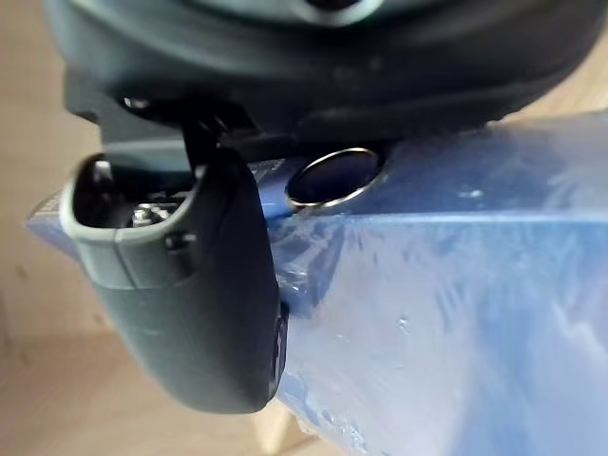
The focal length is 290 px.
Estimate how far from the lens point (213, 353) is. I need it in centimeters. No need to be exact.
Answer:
6
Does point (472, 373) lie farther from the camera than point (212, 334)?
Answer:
Yes
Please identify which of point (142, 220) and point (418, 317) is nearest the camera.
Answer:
point (142, 220)
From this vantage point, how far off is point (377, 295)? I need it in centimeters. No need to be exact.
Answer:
8
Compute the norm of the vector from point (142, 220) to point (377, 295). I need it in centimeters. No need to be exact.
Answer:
6
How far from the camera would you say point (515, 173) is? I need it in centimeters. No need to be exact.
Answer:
6
